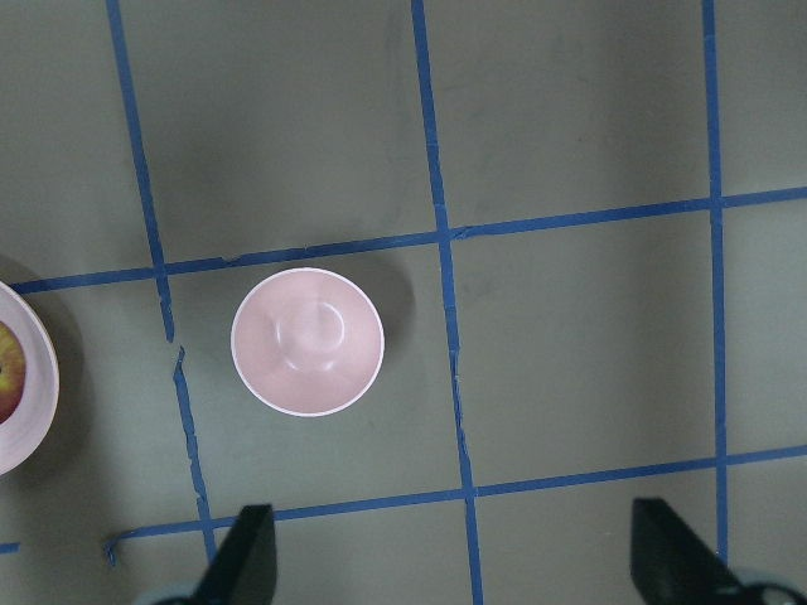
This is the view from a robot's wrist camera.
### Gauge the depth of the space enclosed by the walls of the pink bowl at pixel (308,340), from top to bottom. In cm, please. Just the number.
5

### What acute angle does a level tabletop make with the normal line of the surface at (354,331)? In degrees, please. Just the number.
58

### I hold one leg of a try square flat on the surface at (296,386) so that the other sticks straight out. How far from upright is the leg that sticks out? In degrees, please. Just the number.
61

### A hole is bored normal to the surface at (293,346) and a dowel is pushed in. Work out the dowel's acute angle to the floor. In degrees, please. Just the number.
82

